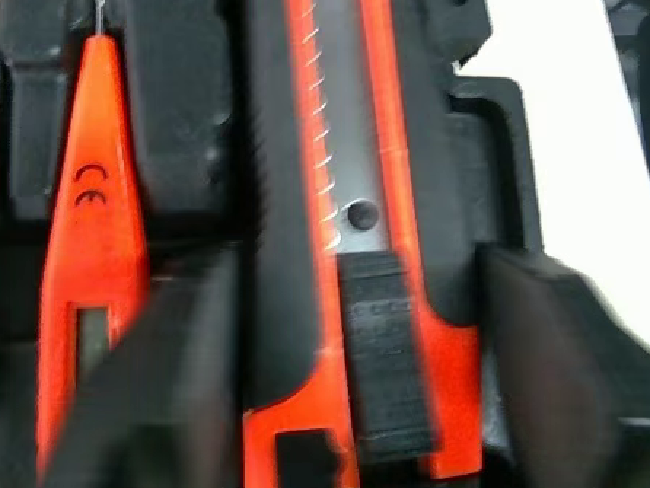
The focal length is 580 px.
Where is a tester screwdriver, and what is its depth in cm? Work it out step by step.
Pixel: (86, 214)
Edge pixels: (55, 214), (142, 219)
Span in the image = √((142 − 55)² + (219 − 214)²) = 87 px
Physical span ≈ 1.4 cm
Depth = focal length × physical span / span in the image = 580 × 1.4 / 87 = 9.3 cm
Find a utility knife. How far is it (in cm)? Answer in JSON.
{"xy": [337, 245], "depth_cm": 9.5}
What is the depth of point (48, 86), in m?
0.102
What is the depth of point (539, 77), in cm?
14.0
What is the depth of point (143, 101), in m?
0.101
